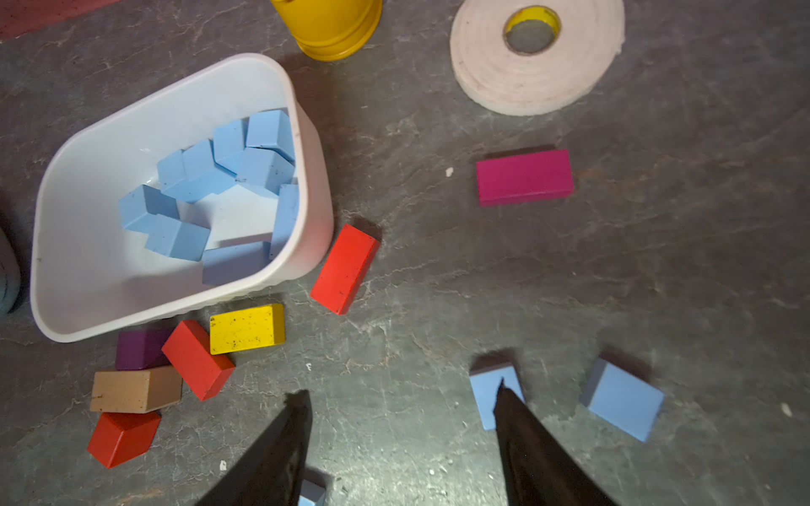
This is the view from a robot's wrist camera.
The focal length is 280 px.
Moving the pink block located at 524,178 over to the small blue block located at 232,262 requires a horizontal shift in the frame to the left.
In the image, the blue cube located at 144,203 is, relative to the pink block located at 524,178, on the left.
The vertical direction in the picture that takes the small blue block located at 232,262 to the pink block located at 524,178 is up.
